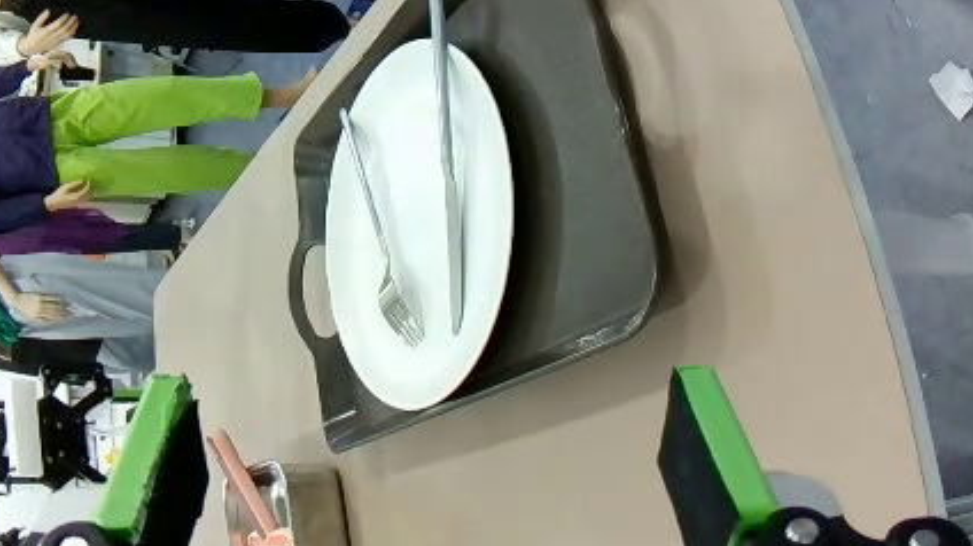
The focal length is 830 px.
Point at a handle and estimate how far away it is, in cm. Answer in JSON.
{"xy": [345, 118], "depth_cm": 66.3}
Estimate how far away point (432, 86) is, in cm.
58.0
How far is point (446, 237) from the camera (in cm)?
55.3
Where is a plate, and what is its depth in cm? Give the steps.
Pixel: (395, 127)
Edge pixels: (419, 42), (419, 409)
Apparent span = 409 - 42 = 367 px
Physical span: about 25.8 cm
Distance from the camera = focal length * physical span / apparent span = 830 * 25.8 / 367 = 58.3 cm
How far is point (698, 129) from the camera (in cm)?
39.5
